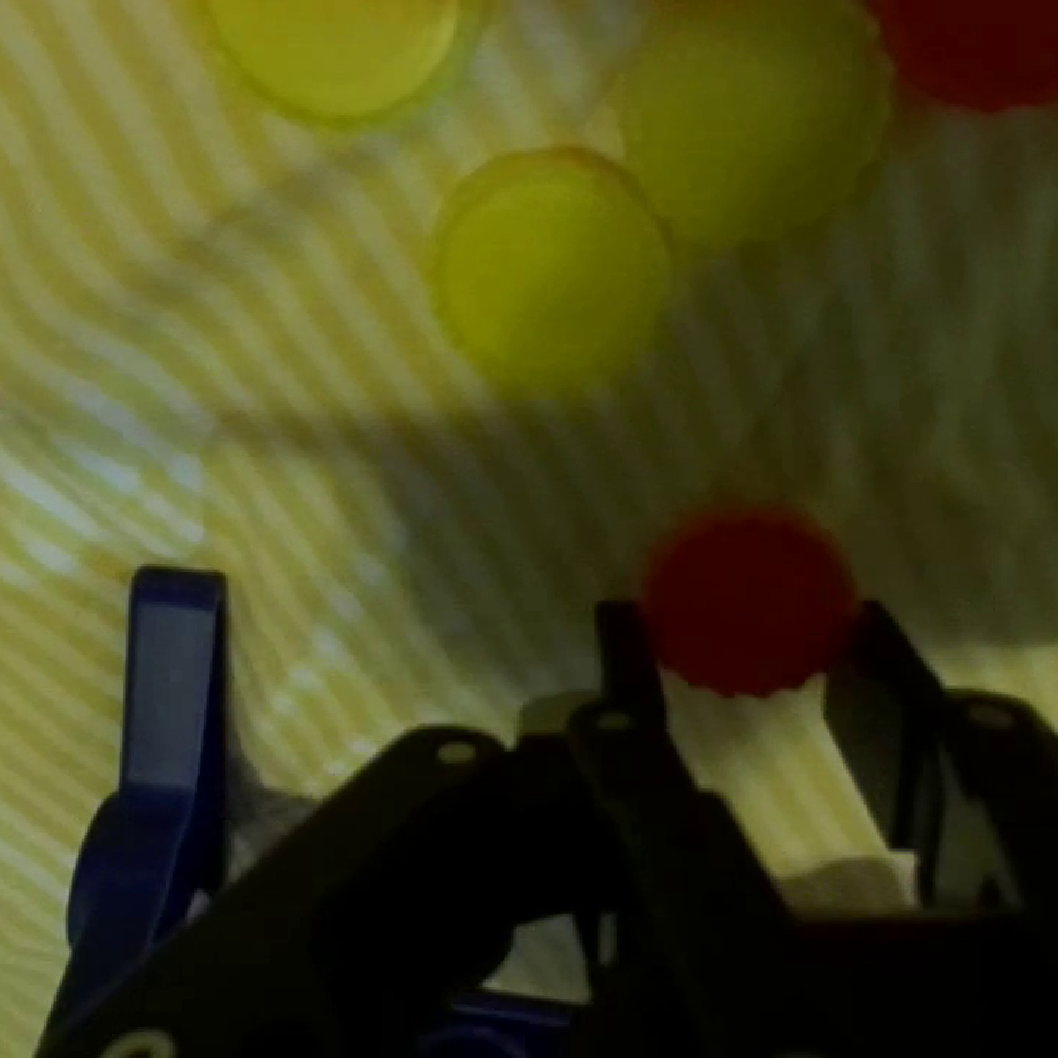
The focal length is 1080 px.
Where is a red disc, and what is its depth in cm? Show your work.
Pixel: (753, 604)
Opposite edges: (650, 632), (847, 571)
Size in the image = sqrt((847 - 650)^2 + (632 - 571)^2) = 206 px
Real size ≈ 2.9 cm
Depth = focal length * real size / size in the image = 1080 * 2.9 / 206 = 15.2 cm
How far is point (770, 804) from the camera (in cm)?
19.4
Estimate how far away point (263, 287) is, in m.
0.141
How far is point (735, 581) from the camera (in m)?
0.151
